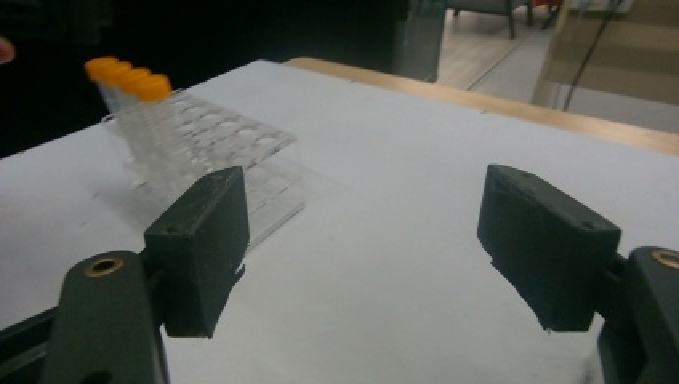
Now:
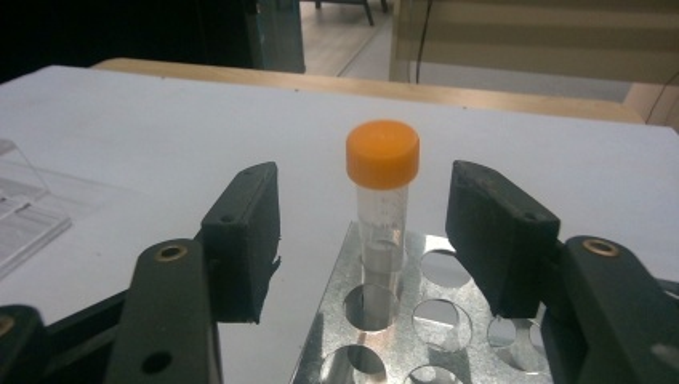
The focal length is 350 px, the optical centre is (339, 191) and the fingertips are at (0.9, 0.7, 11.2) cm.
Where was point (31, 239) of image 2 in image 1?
[279, 215]
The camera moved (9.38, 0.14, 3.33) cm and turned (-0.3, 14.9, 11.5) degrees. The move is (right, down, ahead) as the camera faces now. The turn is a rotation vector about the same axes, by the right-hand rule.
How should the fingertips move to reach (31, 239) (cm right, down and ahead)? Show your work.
In image 1: (279, 215)
Lens distortion: small
With the camera's turn undone = (279, 215) rotated by (0.3, -14.9, -11.5) degrees = (186, 237)
Shift in x = 186 - 31 = 155 px
Pixels from centre = 186 - 339 = -153 px
Depth = (focal length · move right - pixels from centre · move ahead) / shift = (350 · 9.38 - (-153) · 3.33) / 155 = (3283 - (-509.49)) / 155 = 3792.49 / 155 = 24.5 cm
Right of the camera ≈ -21.8 cm
Down from the camera ≈ 3.4 cm
Offset = (right, down, depth) - fingertips = (-21.8, 3.4, 24.5) - (0.9, 0.7, 11.2) = (-22.7, 2.7, 13.3) cm
Between the fingers? no
